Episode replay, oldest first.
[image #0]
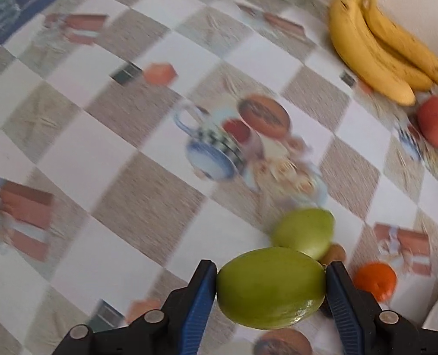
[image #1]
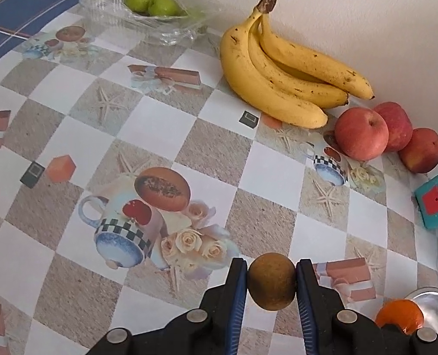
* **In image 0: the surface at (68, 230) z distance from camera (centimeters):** 17.0
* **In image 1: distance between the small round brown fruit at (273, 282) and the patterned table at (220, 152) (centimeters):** 18.4
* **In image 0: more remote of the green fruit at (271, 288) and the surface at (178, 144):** surface at (178, 144)
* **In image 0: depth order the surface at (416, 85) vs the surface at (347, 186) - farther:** surface at (416, 85)
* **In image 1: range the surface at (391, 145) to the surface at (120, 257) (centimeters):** 38.1
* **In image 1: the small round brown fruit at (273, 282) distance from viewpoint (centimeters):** 10.4
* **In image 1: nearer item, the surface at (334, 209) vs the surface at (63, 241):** surface at (63, 241)
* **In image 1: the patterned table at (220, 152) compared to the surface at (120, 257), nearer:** surface at (120, 257)
